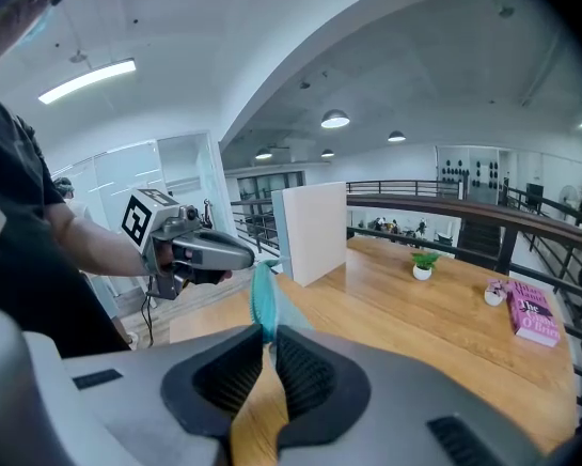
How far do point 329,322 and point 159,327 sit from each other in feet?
6.445

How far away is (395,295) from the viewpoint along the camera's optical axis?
42.5 cm

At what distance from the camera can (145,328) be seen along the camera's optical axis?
3.840 ft

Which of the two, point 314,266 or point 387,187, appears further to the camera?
point 387,187

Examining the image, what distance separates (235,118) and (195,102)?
3.856 ft

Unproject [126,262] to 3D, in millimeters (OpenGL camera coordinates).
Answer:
(-282, -46, -194)

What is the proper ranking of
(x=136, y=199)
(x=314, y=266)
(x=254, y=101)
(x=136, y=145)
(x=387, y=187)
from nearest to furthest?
1. (x=136, y=199)
2. (x=314, y=266)
3. (x=254, y=101)
4. (x=136, y=145)
5. (x=387, y=187)

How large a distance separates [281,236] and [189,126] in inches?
116.46

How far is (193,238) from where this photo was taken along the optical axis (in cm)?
19.0

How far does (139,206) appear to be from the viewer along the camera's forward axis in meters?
0.154

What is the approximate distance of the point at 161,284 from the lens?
0.190 m

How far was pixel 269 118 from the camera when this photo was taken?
14.092ft

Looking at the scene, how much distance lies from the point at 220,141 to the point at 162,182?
48.33 inches

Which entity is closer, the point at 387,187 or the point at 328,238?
the point at 328,238

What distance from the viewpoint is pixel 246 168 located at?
17.170 ft

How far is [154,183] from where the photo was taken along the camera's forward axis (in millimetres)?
2112

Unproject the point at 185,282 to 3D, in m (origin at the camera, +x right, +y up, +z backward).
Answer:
(-0.156, -0.073, -0.202)

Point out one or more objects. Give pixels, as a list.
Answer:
- teal fabric (265, 301)
